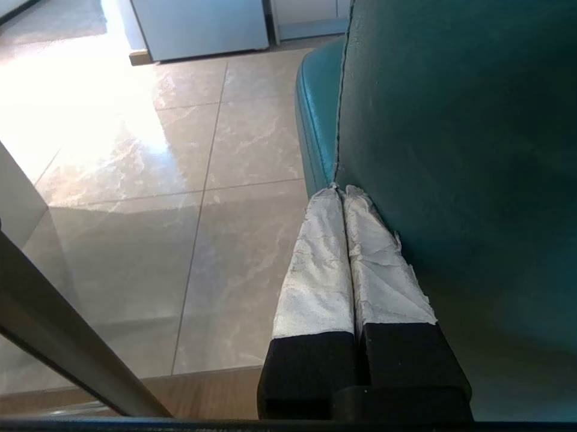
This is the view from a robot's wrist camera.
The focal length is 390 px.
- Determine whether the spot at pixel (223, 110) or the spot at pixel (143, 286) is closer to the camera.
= spot at pixel (143, 286)
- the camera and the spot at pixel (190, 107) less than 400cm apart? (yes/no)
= yes
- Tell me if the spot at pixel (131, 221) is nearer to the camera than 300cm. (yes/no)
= yes
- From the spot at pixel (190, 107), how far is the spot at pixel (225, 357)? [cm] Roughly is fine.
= 123
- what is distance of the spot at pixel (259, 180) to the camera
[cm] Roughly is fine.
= 131
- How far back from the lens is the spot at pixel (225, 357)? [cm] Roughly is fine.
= 85
